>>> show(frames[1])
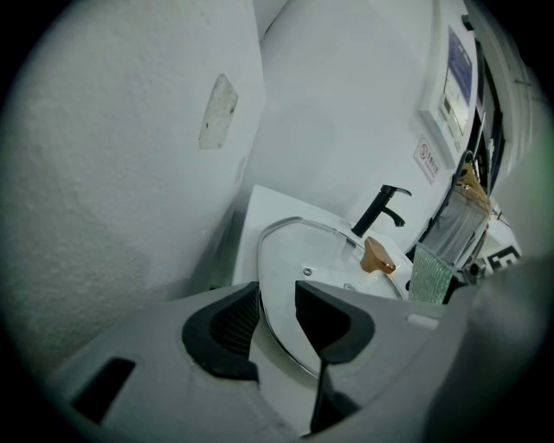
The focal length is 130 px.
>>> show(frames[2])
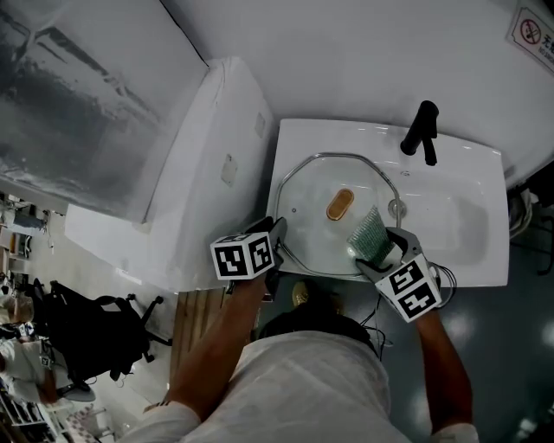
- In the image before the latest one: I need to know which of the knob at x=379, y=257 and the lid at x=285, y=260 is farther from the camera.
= lid
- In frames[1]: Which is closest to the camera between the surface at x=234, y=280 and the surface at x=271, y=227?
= surface at x=234, y=280
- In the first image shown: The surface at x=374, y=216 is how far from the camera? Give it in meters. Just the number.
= 0.348
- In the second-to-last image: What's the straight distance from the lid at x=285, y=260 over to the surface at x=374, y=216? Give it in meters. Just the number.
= 0.336
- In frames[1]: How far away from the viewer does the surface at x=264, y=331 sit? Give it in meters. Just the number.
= 0.109
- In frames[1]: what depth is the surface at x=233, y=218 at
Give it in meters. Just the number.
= 0.433
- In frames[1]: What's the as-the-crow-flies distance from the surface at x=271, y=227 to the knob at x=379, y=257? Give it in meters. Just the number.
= 0.162
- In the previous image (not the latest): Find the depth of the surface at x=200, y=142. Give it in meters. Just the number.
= 0.082
